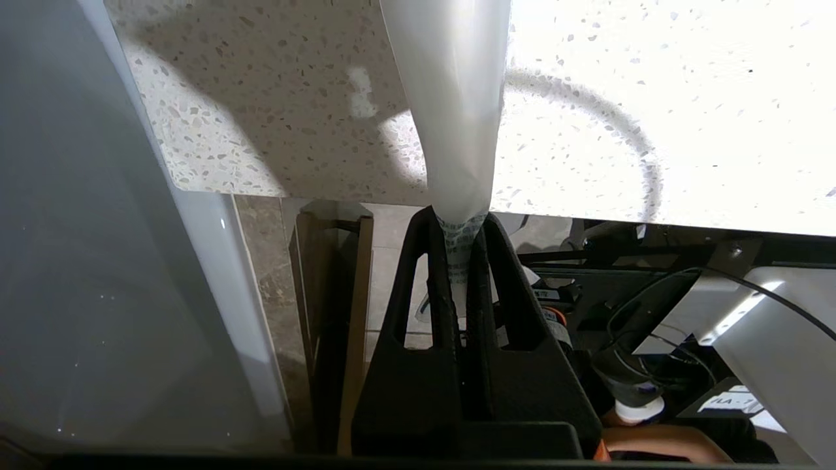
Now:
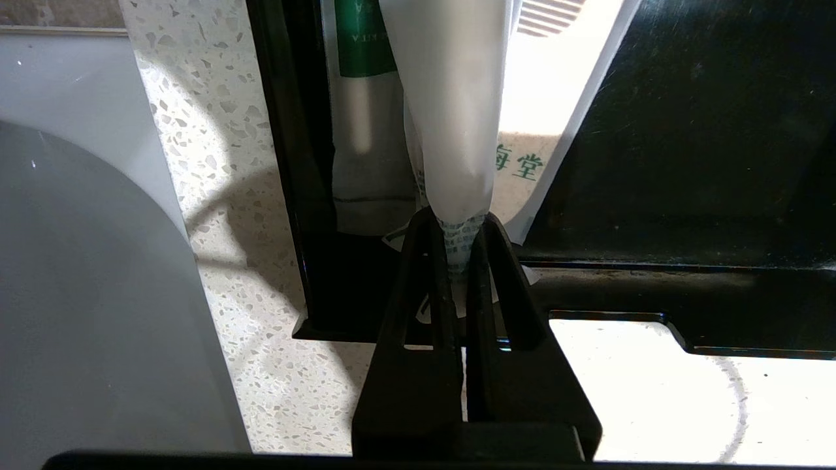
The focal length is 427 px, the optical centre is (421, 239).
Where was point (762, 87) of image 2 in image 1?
out of view
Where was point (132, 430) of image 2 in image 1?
[56, 269]
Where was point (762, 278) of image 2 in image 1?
out of view
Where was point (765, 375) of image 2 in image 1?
[750, 72]
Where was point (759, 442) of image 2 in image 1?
[714, 167]
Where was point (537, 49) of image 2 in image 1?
out of view
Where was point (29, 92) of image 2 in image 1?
out of view
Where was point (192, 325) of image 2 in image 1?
[106, 152]
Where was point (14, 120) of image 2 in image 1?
out of view
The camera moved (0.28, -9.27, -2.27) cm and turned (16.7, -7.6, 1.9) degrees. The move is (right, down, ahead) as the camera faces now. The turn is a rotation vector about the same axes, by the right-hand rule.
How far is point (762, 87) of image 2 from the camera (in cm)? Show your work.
Match in image 1: out of view, so can't triangulate
Depth ≈ 13.1 cm
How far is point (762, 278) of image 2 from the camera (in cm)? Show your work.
Match in image 1: out of view, so can't triangulate
Depth ≈ 16.4 cm
